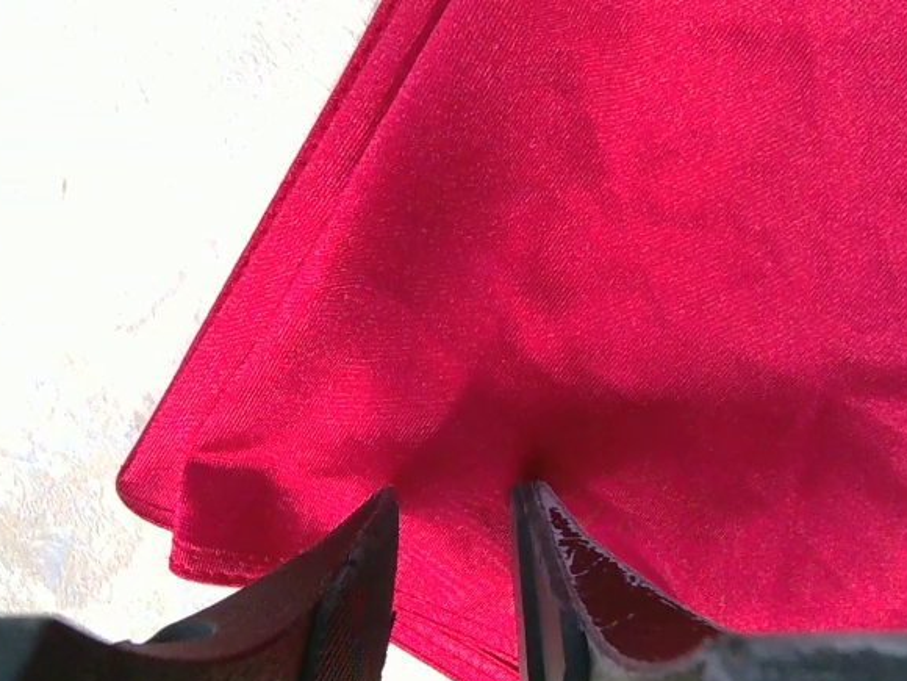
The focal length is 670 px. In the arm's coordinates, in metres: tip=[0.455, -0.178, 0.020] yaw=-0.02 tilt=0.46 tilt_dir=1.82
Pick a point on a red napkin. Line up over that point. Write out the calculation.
Red napkin: at (698, 259)
Spot straight below the gripper: (465, 491)
Offset right in the picture ≈ 0.044 m
Offset up in the picture ≈ 0.053 m
Picture right, in the arm's axes = (cos(yaw), sin(yaw)) = (cos(-0.02), sin(-0.02)) = (1.000, -0.020)
Picture up, in the arm's axes = (-sin(yaw), cos(yaw)) = (0.020, 1.000)
Move = offset right * picture right + offset up * picture up = 0.044 * (1.000, -0.020) + 0.053 * (0.020, 1.000) = (0.045, 0.052) m
New position = tip + move = (0.455, -0.178) + (0.045, 0.052) = (0.500, -0.126) m
Distance to move = sqrt(0.045^2 + 0.052^2) = 0.069 m
Lined up before moving (within 0.02 m)? 0.069 >= 0.02, so no
